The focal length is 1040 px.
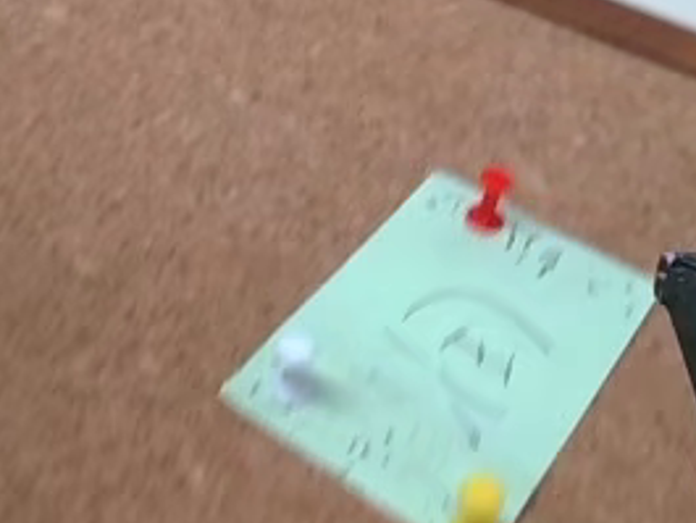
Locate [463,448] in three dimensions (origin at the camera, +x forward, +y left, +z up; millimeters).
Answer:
(174, -18, -30)

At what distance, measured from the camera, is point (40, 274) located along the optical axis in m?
0.185

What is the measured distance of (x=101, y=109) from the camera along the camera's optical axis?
0.720 ft

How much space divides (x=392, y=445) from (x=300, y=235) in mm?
49

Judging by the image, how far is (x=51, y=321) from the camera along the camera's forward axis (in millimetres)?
178

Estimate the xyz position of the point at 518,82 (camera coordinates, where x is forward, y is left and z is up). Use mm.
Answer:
(249, -39, 42)

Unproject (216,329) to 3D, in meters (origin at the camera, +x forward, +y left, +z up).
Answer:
(0.183, 0.024, -0.012)

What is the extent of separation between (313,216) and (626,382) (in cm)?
6.5

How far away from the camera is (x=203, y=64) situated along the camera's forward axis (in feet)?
0.775

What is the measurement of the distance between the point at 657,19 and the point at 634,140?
0.165 feet

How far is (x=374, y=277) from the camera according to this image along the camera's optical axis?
0.649 feet

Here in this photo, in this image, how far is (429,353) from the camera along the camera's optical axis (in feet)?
0.614

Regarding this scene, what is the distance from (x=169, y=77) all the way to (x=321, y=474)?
10.6 cm

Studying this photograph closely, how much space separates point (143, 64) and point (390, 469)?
0.114 metres

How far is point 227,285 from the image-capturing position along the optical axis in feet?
0.625

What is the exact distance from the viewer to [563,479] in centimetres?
17.4

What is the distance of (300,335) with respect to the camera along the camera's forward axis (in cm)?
18.5
